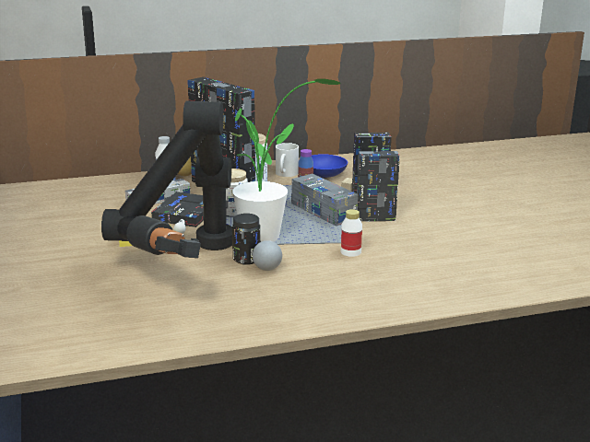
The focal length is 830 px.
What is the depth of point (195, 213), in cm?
206.7
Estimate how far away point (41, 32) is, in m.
4.72
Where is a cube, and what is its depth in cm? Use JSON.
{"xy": [190, 249], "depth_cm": 158.8}
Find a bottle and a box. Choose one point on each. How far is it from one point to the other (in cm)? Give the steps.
Bottle: pixel (351, 234), depth ≈ 188.6 cm
Box: pixel (181, 209), depth ≈ 208.8 cm
Gap in the image plane ≈ 42.1 cm
Depth gap = 208.8 − 188.6 = 20.2 cm
Distance = √(gap in the image plane² + depth gap²) = √(42.1² + 20.2²) = 46.7 cm
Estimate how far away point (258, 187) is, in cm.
194.9
